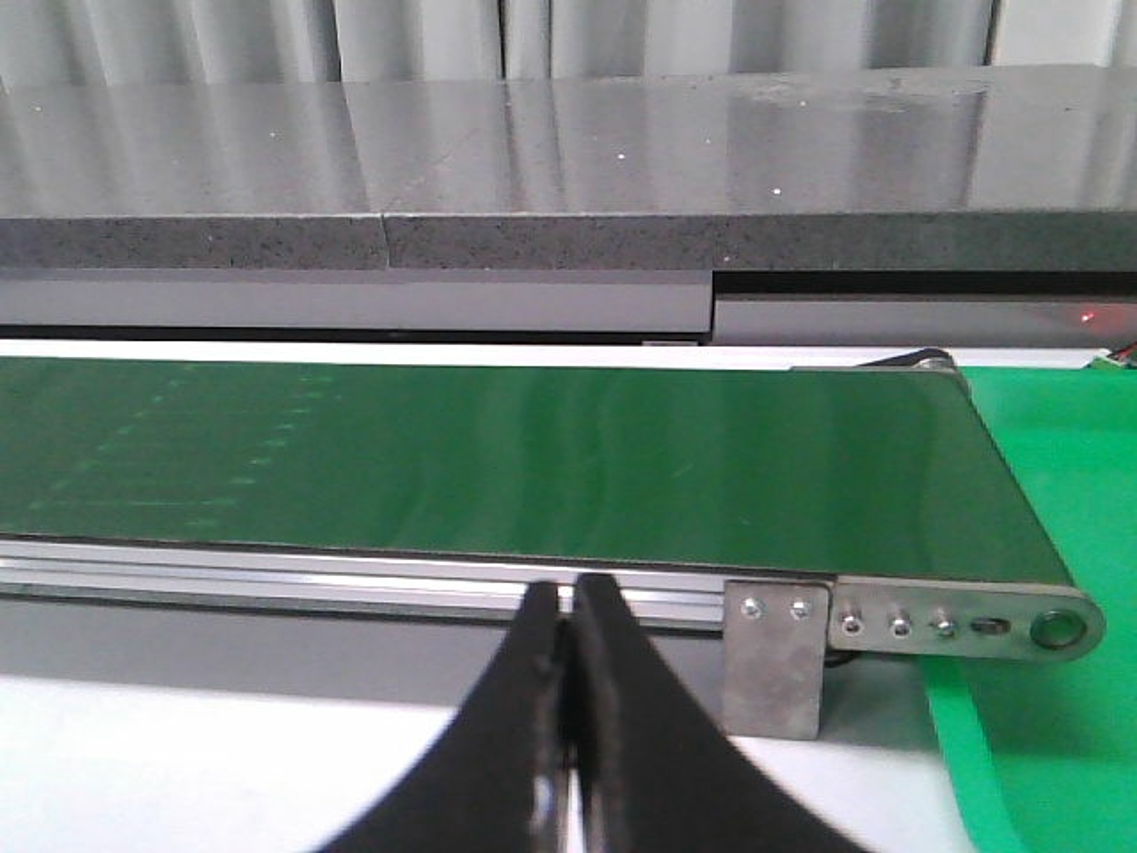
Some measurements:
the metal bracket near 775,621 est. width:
0.032 metres.
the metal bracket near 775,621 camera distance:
0.294 metres.
